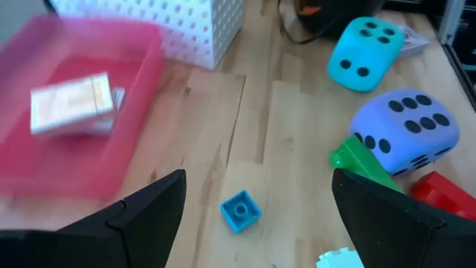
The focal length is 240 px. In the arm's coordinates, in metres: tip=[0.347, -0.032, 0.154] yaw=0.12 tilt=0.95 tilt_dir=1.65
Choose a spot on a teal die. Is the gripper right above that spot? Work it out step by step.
Teal die: pixel (370, 42)
Where the gripper would land: (241, 247)
Offset right in the picture ≈ 0.174 m
Offset up in the picture ≈ 0.246 m
Picture right, in the arm's axes = (cos(yaw), sin(yaw)) = (cos(0.12), sin(0.12)) = (0.993, 0.120)
Picture up, in the arm's axes = (-sin(yaw), cos(yaw)) = (-0.120, 0.993)
Move = offset right × picture right + offset up × picture up = 0.174 × (0.993, 0.120) + 0.246 × (-0.120, 0.993) = (0.143, 0.265) m
Target = tip + move = (0.347, -0.032) + (0.143, 0.265) = (0.490, 0.233) m
Length of the move = √(0.143² + 0.265²) = 0.301 m
Lined up (within 0.02 m)? 0.301 ≥ 0.02, so no
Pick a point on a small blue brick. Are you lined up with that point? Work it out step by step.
Small blue brick: pixel (240, 209)
Where the gripper would land: (241, 247)
Offset right in the picture ≈ -0.002 m
Offset up in the picture ≈ 0.034 m
Picture right, in the arm's axes = (cos(yaw), sin(yaw)) = (cos(0.12), sin(0.12)) = (0.993, 0.120)
Picture up, in the arm's axes = (-sin(yaw), cos(yaw)) = (-0.120, 0.993)
Move = offset right × picture right + offset up × picture up = -0.002 × (0.993, 0.120) + 0.034 × (-0.120, 0.993) = (-0.006, 0.034) m
Target = tip + move = (0.347, -0.032) + (-0.006, 0.034) = (0.341, 0.002) m
Length of the move = √((-0.006)² + 0.034²) = 0.035 m
Lined up (within 0.02 m)? 0.035 ≥ 0.02, so no
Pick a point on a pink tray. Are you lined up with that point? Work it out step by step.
Pink tray: pixel (63, 49)
Where the gripper would land: (241, 247)
Offset right in the picture ≈ -0.290 m
Offset up in the picture ≈ 0.288 m
Picture right, in the arm's axes = (cos(yaw), sin(yaw)) = (cos(0.12), sin(0.12)) = (0.993, 0.120)
Picture up, in the arm's axes = (-sin(yaw), cos(yaw)) = (-0.120, 0.993)
Move = offset right × picture right + offset up × picture up = -0.290 × (0.993, 0.120) + 0.288 × (-0.120, 0.993) = (-0.323, 0.251) m
Target = tip + move = (0.347, -0.032) + (-0.323, 0.251) = (0.024, 0.219) m
Length of the move = √((-0.323)² + 0.251²) = 0.409 m
Lined up (within 0.02 m)? 0.409 ≥ 0.02, so no
